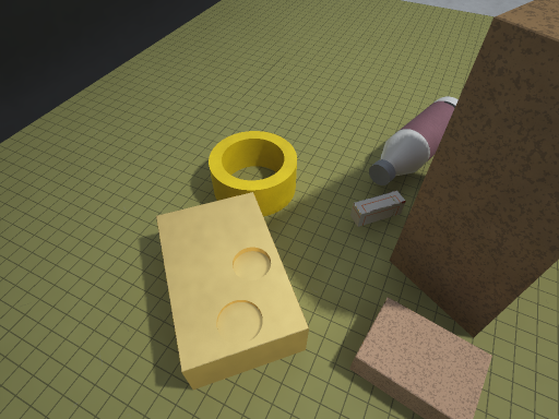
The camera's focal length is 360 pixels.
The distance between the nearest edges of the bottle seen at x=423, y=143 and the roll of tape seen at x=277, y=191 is 9cm.
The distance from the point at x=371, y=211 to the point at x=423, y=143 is 12cm.
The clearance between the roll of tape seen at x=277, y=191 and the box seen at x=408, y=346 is 17cm.
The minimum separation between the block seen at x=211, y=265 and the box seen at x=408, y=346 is 4cm.
